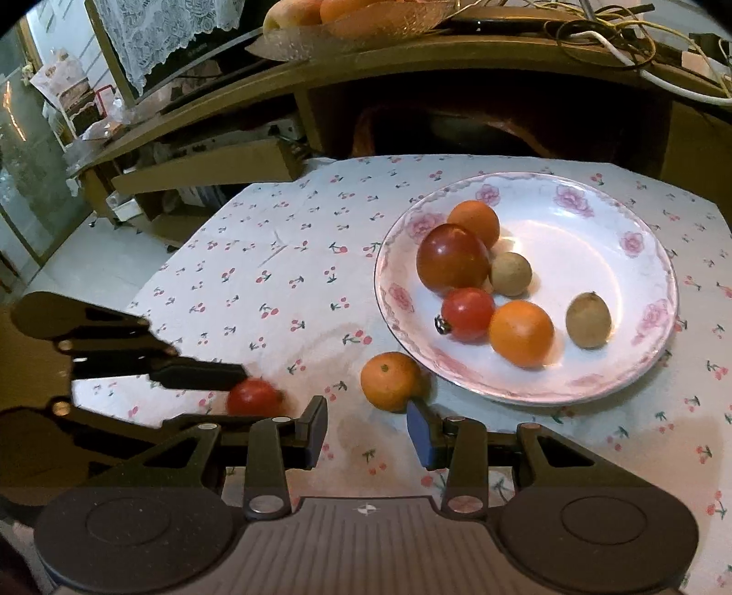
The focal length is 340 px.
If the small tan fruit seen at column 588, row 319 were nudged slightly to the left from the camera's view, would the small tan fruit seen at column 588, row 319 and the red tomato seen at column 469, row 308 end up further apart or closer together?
Closer together
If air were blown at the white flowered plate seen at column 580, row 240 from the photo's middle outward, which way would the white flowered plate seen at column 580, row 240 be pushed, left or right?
Right
